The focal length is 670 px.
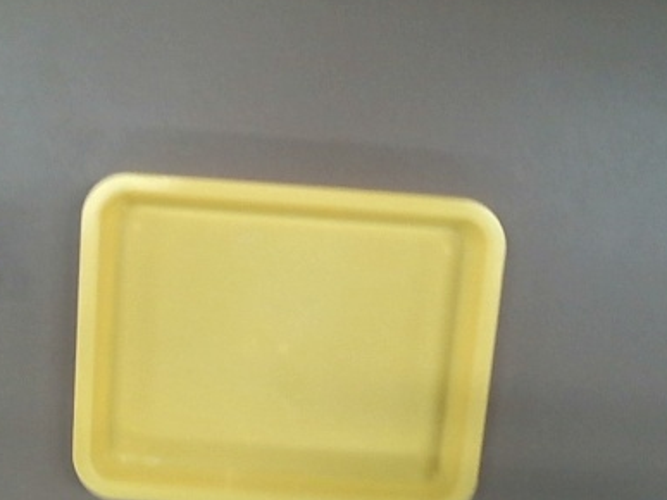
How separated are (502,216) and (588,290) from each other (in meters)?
0.097

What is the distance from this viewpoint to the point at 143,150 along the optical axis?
0.532 m

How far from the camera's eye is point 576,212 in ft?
1.887

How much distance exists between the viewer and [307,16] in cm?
54.4

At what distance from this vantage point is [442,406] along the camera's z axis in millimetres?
569

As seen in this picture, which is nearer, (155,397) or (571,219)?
(155,397)

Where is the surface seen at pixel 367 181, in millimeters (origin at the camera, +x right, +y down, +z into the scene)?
(26, -54, 554)

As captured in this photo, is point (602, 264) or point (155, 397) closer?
point (155, 397)

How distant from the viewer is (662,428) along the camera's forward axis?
0.592 m

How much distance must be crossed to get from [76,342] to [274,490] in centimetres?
20.6

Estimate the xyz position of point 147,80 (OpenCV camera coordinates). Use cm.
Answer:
(-14.8, -13.5, 53.0)

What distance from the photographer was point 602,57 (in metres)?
0.572

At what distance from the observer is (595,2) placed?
0.570 meters

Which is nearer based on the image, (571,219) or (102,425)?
(102,425)

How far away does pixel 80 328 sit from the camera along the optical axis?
50.6cm

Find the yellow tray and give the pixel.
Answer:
(286,207)

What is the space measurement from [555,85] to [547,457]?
1.015 feet

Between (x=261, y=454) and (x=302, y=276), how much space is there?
0.510 feet
